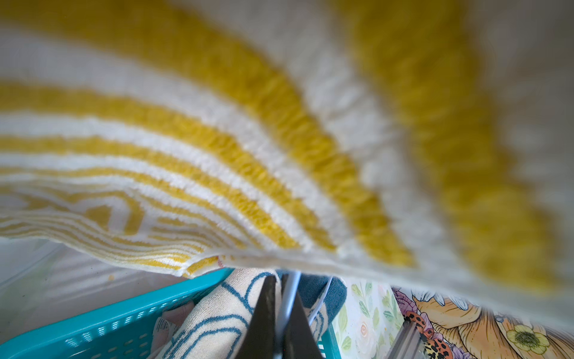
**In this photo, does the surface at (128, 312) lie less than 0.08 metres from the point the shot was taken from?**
No.

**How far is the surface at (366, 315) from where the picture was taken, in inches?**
20.9 inches.

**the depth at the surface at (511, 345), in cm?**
49.4 centimetres.

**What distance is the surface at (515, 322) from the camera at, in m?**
0.482 metres.

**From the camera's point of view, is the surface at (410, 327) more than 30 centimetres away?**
Yes.

